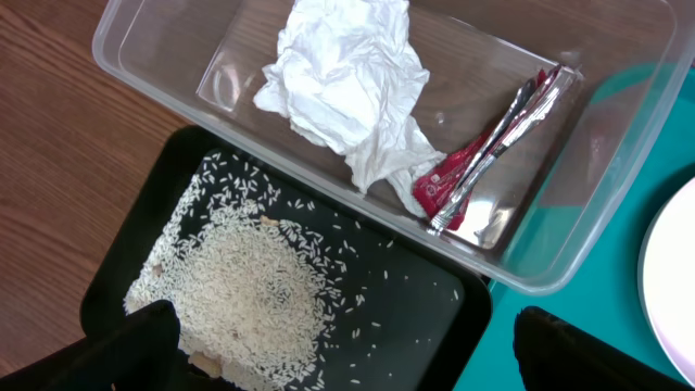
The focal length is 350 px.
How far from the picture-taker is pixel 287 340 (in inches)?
11.38

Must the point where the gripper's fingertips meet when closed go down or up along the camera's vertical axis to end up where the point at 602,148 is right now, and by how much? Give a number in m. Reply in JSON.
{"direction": "up", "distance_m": 0.062}

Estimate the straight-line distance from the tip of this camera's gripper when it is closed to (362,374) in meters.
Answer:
0.215

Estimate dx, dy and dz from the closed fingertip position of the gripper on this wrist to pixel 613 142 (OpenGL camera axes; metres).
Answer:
(0.147, 0.064, -0.097)

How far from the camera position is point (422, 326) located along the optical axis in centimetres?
27.8

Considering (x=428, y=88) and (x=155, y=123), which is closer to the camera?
(x=428, y=88)

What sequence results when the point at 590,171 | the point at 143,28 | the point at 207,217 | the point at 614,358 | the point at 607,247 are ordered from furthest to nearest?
the point at 207,217, the point at 607,247, the point at 143,28, the point at 590,171, the point at 614,358

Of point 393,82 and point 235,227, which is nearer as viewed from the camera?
point 393,82

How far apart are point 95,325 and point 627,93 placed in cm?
41.8

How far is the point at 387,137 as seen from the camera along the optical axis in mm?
252

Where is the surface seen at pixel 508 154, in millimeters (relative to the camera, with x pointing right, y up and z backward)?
(127, 33, -279)

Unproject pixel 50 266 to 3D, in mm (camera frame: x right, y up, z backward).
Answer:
(-280, -65, -327)

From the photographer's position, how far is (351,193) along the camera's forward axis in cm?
21.6

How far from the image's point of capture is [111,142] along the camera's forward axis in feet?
1.077

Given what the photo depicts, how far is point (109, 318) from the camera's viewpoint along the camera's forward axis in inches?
11.72

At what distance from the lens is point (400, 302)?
28.1 centimetres

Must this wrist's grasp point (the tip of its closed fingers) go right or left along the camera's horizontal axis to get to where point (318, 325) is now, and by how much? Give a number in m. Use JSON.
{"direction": "left", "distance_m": 0.024}

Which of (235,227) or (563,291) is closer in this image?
(563,291)

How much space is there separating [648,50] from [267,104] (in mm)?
263

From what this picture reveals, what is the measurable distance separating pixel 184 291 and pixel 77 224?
12.7cm

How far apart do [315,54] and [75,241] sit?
280 millimetres

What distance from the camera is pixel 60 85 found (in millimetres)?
340

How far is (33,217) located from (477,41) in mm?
436

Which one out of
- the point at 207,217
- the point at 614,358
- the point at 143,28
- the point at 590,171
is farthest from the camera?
the point at 207,217

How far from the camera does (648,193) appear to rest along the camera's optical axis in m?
0.261

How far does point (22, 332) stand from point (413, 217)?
37.6 centimetres

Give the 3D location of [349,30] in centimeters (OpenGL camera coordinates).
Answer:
(0.0, 13.5, -28.7)
